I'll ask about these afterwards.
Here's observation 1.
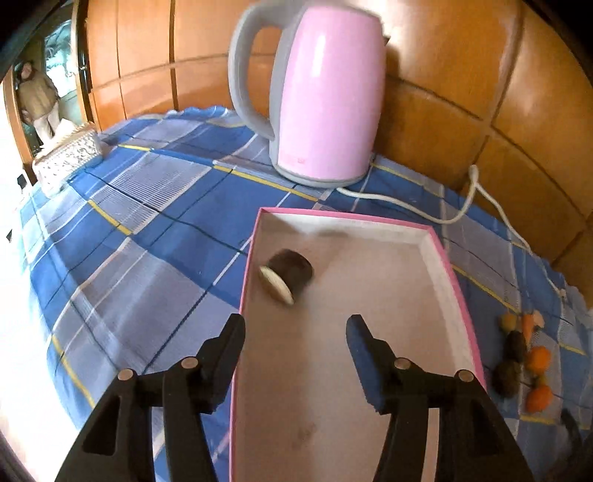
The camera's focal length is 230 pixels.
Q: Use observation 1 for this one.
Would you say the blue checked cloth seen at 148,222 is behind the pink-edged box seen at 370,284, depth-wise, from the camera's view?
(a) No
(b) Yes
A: (b) Yes
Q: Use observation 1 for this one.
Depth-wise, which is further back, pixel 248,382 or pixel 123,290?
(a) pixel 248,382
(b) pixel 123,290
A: (b) pixel 123,290
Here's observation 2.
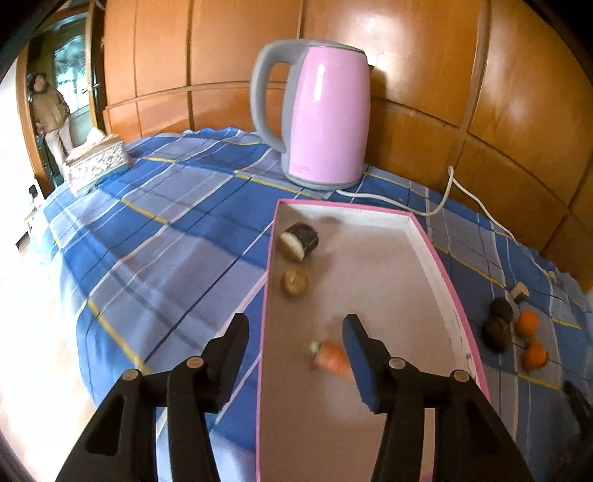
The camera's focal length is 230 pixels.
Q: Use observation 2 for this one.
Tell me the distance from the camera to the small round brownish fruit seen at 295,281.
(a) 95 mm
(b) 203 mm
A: (b) 203 mm
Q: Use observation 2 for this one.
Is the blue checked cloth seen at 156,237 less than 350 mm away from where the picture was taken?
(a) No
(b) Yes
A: (b) Yes
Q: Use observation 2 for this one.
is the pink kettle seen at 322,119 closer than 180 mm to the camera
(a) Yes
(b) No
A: (b) No
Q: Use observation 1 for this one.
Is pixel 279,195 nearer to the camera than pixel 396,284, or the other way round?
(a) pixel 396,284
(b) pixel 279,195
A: (a) pixel 396,284
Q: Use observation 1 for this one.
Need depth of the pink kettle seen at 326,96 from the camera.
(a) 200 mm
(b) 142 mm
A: (a) 200 mm
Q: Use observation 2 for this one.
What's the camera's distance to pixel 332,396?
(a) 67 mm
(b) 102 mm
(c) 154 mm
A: (c) 154 mm
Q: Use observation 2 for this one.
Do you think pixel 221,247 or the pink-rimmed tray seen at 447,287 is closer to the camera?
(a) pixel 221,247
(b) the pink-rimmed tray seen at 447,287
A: (b) the pink-rimmed tray seen at 447,287
